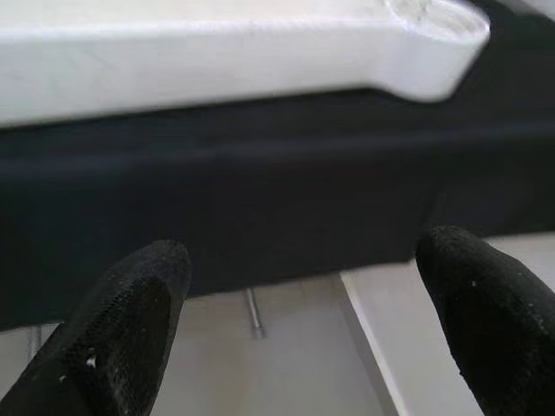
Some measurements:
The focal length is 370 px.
How far off is the spot at pixel (475, 296) from whoever took this picture?
Answer: 7.4 centimetres
is the spot at pixel (222, 223) nearer to camera compared to the spot at pixel (545, 127)
Answer: yep
I'd like to know which is nearer the camera: the spot at pixel (313, 109) or the spot at pixel (480, 268).
Answer: the spot at pixel (480, 268)
Estimate how far from the lens the spot at pixel (406, 162) is.
Answer: 23.3 centimetres
the depth at the spot at pixel (349, 168)?
Answer: 21.8 centimetres
how far is the spot at pixel (349, 168) from the spot at pixel (406, 162) in real life
Answer: 4.3 centimetres
